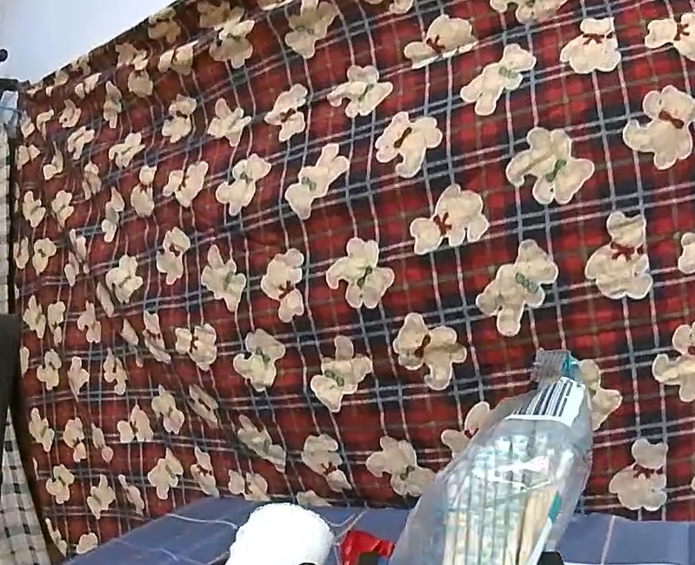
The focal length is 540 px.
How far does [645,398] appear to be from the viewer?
1.345 ft

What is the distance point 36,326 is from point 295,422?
65.2 cm

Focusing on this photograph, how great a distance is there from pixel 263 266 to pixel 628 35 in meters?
0.448

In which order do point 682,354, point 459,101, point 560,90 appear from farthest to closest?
point 459,101 → point 560,90 → point 682,354

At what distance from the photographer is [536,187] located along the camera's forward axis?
1.485 ft

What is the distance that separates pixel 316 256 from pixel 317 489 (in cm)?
27.6

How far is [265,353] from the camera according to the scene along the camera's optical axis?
1.992 ft

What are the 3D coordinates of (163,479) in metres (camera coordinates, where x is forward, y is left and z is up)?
(0.772, 0.302, -0.288)

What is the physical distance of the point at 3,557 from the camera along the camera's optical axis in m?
0.805

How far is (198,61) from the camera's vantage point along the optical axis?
0.677 metres

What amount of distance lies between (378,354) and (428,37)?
1.130 ft

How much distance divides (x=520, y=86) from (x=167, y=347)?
0.528 metres

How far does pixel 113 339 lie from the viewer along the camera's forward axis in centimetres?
82.8

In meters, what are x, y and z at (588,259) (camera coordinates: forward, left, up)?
(0.432, -0.205, 0.027)

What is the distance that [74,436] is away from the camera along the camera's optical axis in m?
0.868

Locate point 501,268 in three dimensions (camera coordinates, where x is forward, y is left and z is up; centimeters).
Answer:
(46.8, -13.6, 1.5)

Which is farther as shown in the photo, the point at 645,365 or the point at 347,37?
the point at 347,37

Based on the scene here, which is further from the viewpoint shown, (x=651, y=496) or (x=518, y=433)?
(x=651, y=496)

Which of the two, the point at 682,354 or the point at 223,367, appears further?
the point at 223,367

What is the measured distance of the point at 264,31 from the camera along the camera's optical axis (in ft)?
2.028

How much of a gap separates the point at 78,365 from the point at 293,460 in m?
0.493

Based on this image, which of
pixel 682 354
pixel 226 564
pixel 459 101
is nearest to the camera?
pixel 226 564

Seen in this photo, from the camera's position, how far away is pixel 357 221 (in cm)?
54.2
